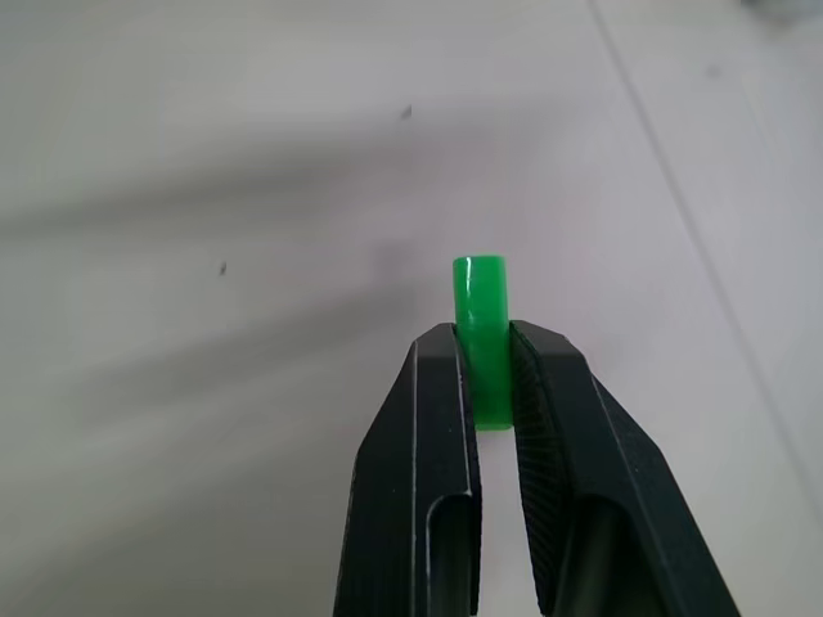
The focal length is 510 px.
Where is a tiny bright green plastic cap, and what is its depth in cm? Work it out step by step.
Pixel: (482, 329)
Endpoints: (479, 255), (486, 429)
Size in pixels = √((486 - 479)² + (429 - 255)²) = 174 px
Real size ≈ 3.4 cm
Distance from the camera = focal length · real size / size in pixels = 510 · 3.4 / 174 = 10.0 cm
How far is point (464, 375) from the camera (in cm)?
7.7
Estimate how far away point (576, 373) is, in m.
0.074
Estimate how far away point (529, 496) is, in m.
0.075
